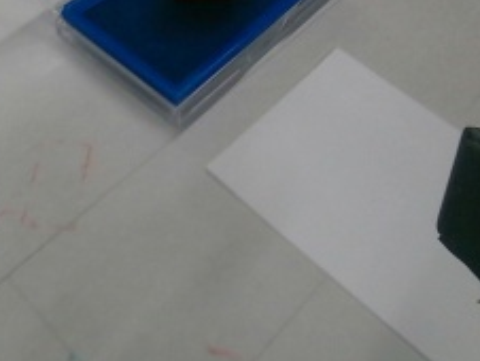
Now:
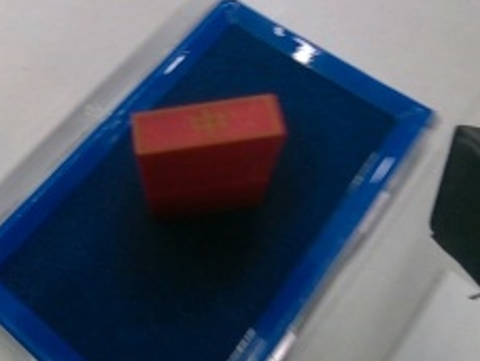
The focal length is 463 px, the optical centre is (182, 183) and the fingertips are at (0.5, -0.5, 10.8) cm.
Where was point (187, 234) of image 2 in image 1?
[191, 8]
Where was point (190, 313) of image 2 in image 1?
[188, 39]
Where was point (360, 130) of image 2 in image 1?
out of view
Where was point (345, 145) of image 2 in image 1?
out of view
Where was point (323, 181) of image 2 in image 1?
out of view
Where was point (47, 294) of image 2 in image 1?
[112, 24]
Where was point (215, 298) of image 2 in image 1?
[202, 34]
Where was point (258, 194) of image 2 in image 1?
out of view
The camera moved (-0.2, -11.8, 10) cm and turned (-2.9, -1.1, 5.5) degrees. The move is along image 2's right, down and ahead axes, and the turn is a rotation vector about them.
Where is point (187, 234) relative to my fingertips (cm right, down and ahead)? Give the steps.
In image 1: (191, 8)
Lens distortion: small
Corrected for the turn = (191, 8) rotated by (2.9, 1.1, -5.5) degrees = (182, -20)
Parallax in y = -20 - 234 = -254 px
Pixels from centre = -20 - 183 = -203 px
Depth = (focal length * move down - pixels from centre * move ahead) / parallax = (463 * (-11.8) - (-203) * 10) / (-254) = (-5463.4 - (-2030)) / (-254) = -3433.4 / (-254) = 13.5 cm
Right of the camera = (x - centre x) * depth / focal length = (187 - 182) * 13.5 / 463 = 0.1 cm
Down from the camera = (y - centre y) * depth / focal length = (234 - 183) * 13.5 / 463 = 1.5 cm
Offset = (right, down, depth) - fingertips = (0.1, 1.5, 13.5) - (0.5, -0.5, 10.8) = (-0.4, 2.0, 2.7) cm
Between the fingers? no
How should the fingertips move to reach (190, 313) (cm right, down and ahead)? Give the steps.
In image 1: (188, 39)
Lens distortion: small
Corrected for the turn = (188, 39) rotated by (2.9, 1.1, -5.5) degrees = (182, 13)
Parallax in y = 13 - 313 = -300 px
Pixels from centre = 13 - 183 = -170 px
Depth = (focal length * move down - pixels from centre * move ahead) / parallax = (463 * (-11.8) - (-170) * 10) / (-300) = (-5463.4 - (-1700)) / (-300) = -3763.4 / (-300) = 12.5 cm
Right of the camera = (x - centre x) * depth / focal length = (190 - 182) * 12.5 / 463 = 0.2 cm
Down from the camera = (y - centre y) * depth / focal length = (313 - 183) * 12.5 / 463 = 3.5 cm
Offset = (right, down, depth) - fingertips = (0.2, 3.5, 12.5) - (0.5, -0.5, 10.8) = (-0.3, 4.0, 1.7) cm
Between the fingers? no
